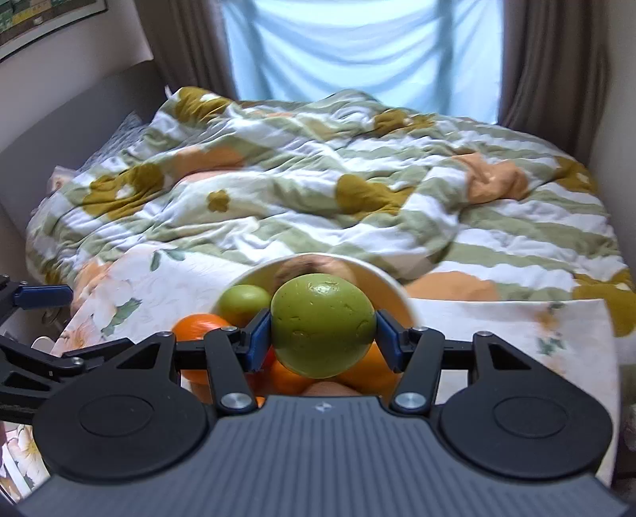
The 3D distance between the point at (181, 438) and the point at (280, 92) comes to 159 centimetres.
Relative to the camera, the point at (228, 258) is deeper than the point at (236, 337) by 50 centimetres.
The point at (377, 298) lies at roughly 26 centimetres from the camera.
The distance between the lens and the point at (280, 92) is 138 centimetres.
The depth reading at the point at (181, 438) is 4 centimetres.
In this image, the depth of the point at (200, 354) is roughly 9 centimetres.
